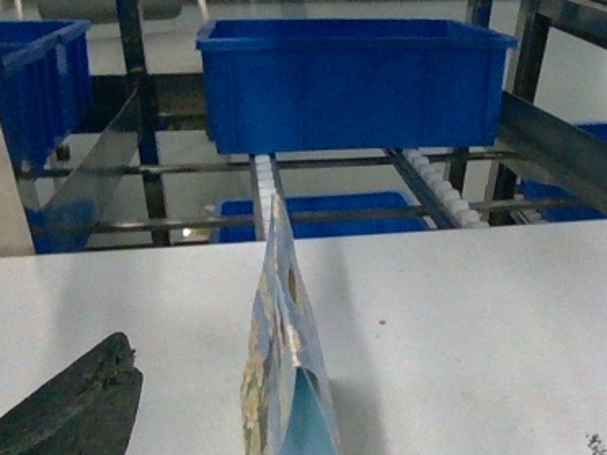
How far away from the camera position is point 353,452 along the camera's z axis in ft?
1.315

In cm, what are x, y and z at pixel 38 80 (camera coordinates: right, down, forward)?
(-35.9, -20.1, 91.2)

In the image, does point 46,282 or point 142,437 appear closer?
point 142,437

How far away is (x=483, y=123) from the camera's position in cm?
100.0

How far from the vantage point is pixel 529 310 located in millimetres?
504

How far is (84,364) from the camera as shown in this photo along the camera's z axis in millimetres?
92

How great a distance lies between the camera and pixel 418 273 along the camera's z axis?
1.779 feet

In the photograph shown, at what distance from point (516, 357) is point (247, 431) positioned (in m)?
0.198

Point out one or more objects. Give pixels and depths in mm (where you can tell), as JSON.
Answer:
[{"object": "blue bin", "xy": [354, 82]}, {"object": "table", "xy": [519, 341], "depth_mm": 477}, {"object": "conveyor", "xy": [443, 186], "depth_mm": 854}]

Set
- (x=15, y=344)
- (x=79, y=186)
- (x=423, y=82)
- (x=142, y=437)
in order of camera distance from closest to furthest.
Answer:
1. (x=142, y=437)
2. (x=15, y=344)
3. (x=79, y=186)
4. (x=423, y=82)

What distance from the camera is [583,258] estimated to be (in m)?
0.561

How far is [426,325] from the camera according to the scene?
1.615 ft

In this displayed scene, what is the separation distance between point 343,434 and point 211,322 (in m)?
0.140

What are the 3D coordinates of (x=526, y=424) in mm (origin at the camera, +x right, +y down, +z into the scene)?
(144, 128, 415)

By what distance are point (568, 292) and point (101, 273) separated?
0.381 m

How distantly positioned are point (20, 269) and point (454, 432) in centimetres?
36.3

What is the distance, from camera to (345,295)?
0.520m

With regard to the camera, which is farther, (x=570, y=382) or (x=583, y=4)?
(x=583, y=4)
